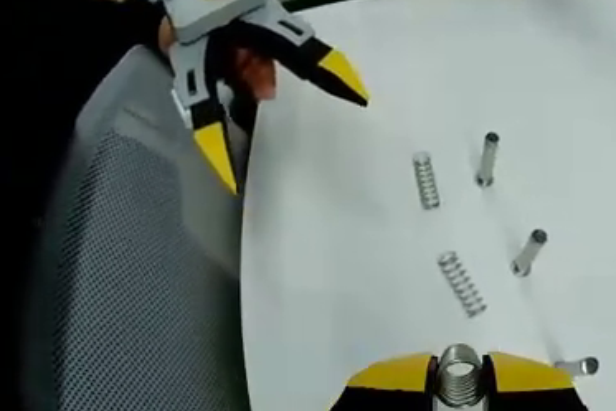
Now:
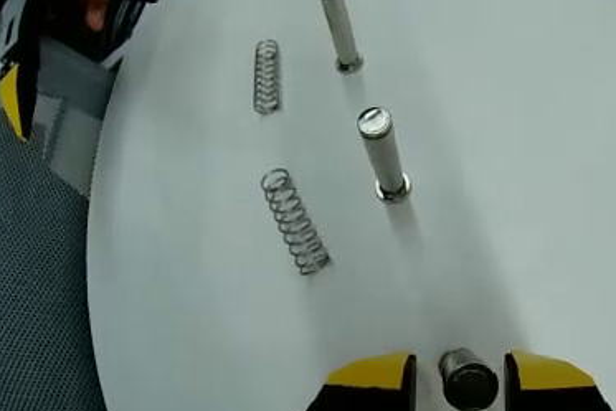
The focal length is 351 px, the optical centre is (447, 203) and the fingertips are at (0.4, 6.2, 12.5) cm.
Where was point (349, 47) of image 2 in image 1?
[489, 170]
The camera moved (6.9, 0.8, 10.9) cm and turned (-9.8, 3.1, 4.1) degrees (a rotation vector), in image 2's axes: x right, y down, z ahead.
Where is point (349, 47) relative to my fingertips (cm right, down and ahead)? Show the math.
In image 1: (489, 170)
Lens distortion: too large to triangulate
Depth by eye ≈ 17.6 cm
Right of the camera ≈ -5.5 cm
Down from the camera ≈ -8.7 cm
From the fingertips = (right, down, depth) − fingertips = (-5.5, -8.7, 17.6) − (0.4, 6.2, 12.5) = (-5.9, -14.9, 5.1) cm
Would closing now pinch that exact spot? no
